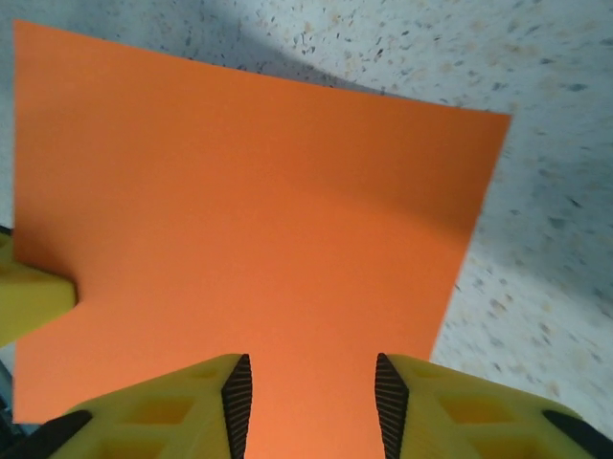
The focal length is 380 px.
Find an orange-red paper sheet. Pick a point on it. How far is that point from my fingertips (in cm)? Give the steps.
Where the fingertips would meet: pixel (313, 372), depth ≈ 9.3 cm
Orange-red paper sheet: pixel (226, 210), depth ≈ 15.9 cm
Forward = object depth - fingertip depth = 15.9 - 9.3 = 6.6 cm
Right of the fingertips ≈ -3.6 cm
Down from the fingertips ≈ -4.4 cm
Total distance = sqrt(forward^2 + right^2 + down^2) = sqrt(6.6^2 + (-3.6)^2 + (-4.4)^2) = 8.7 cm
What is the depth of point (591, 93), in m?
0.105
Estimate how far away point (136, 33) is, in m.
0.222
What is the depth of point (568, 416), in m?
0.060
